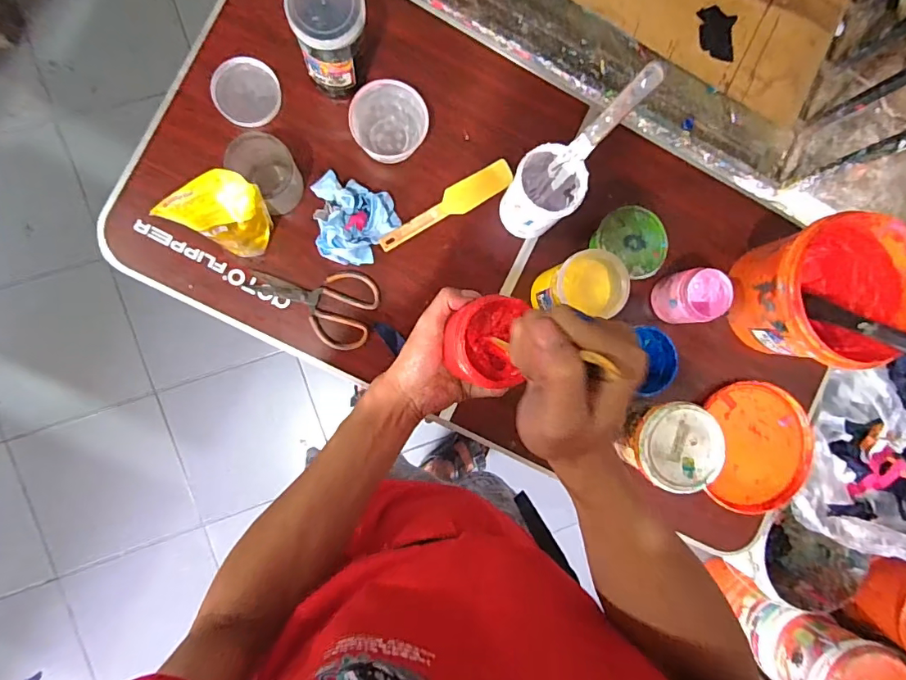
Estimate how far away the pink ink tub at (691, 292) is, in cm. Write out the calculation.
Opposite edges: (649, 298), (733, 293)
Real size across the view ~ 13.8 cm
Size in pixels = sqrt((733 - 649)**2 + (298 - 293)**2) = 84 px
Focal length ~ 480 px
Depth = focal length * real size / size in pixels = 480 * 13.8 / 84 = 78.9 cm
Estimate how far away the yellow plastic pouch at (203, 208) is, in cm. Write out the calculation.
Opposite edges: (158, 202), (265, 251)
Real size across the view ~ 15.9 cm
Size in pixels = sqrt((265 - 158)**2 + (251 - 202)**2) = 118 px
Depth = focal length * real size / size in pixels = 480 * 15.9 / 118 = 64.7 cm
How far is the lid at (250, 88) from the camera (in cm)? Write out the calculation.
Opposite edges: (209, 92), (281, 92)
Real size across the view ~ 11.1 cm
Size in pixels = 281 - 209 = 72 px
Depth = focal length * real size / size in pixels = 480 * 11.1 / 72 = 74.0 cm
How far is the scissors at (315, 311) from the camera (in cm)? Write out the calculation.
Opposite edges: (251, 287), (379, 288)
Real size across the view ~ 20.1 cm
Size in pixels = sqrt((379 - 251)**2 + (288 - 287)**2) = 128 px
Depth = focal length * real size / size in pixels = 480 * 20.1 / 128 = 75.4 cm
